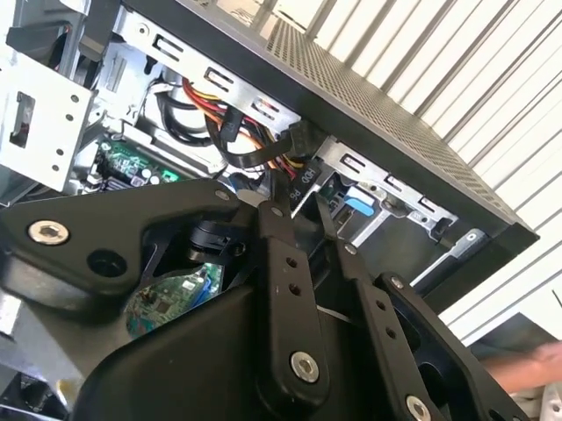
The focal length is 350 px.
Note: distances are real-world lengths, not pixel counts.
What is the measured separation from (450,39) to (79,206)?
31.1 cm

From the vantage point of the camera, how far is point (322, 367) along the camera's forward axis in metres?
0.07

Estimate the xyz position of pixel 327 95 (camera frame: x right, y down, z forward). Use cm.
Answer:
(1.9, -4.7, 14.1)

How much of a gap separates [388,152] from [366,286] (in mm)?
75

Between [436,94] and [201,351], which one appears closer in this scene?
[201,351]

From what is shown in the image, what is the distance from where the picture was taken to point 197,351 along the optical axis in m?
0.06

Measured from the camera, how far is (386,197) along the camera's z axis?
7.43 inches

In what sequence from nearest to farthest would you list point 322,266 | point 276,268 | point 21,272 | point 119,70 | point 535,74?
1. point 21,272
2. point 276,268
3. point 322,266
4. point 119,70
5. point 535,74

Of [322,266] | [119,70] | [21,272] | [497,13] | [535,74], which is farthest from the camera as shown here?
[535,74]

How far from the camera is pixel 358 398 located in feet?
0.23

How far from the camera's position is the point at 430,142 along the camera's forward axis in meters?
0.22

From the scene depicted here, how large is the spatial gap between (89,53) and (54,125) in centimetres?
4.4

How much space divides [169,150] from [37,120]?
0.18m

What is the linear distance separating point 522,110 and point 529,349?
578mm

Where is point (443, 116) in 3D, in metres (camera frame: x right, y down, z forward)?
(0.150, -0.086, 0.317)

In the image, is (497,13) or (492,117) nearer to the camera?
(497,13)

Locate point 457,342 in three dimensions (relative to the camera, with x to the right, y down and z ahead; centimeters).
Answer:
(5.2, 3.9, 10.0)

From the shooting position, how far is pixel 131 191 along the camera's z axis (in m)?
0.09

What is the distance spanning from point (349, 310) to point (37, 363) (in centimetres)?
7.3

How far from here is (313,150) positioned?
0.513ft

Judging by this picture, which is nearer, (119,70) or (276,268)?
(276,268)

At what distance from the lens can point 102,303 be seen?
0.205 feet

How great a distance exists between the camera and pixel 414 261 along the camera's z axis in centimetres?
21.7
